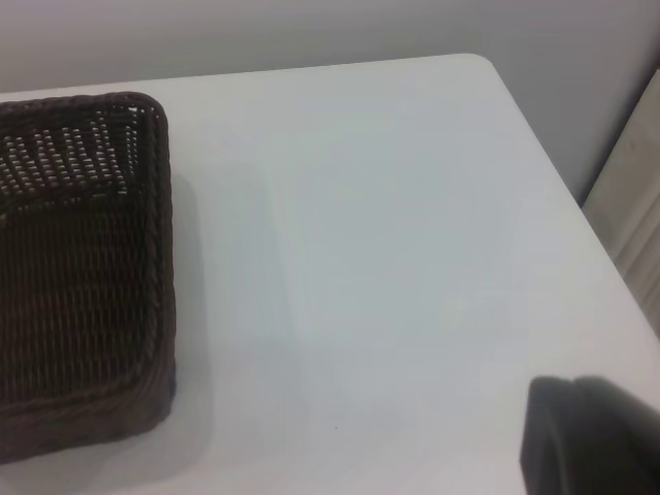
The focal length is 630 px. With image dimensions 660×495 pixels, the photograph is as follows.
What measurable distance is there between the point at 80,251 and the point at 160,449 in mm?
184

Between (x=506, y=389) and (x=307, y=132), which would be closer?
(x=506, y=389)

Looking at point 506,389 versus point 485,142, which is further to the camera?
point 485,142

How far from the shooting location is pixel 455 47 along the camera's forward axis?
0.757 metres

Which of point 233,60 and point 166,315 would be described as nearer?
point 166,315

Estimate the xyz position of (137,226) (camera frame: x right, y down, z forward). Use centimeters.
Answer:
(-15.6, -2.2, 52.7)

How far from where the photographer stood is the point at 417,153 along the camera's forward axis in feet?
1.963

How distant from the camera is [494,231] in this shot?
537 mm

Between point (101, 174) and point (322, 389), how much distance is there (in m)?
0.267

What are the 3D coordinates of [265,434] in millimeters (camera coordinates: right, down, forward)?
(-39, 121, 419)

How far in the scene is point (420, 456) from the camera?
411 millimetres

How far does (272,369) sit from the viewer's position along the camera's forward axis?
449 mm

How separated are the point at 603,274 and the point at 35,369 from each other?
436 mm

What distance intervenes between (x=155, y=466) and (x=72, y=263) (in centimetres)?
18.4

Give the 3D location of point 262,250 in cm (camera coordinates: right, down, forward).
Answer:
(-5.2, -0.2, 51.9)

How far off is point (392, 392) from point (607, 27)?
582 mm

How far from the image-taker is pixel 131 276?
0.494m

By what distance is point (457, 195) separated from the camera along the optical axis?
22.18 inches

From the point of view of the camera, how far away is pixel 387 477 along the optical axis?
40.2 cm

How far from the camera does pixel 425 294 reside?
49.3cm

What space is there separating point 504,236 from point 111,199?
13.30 inches
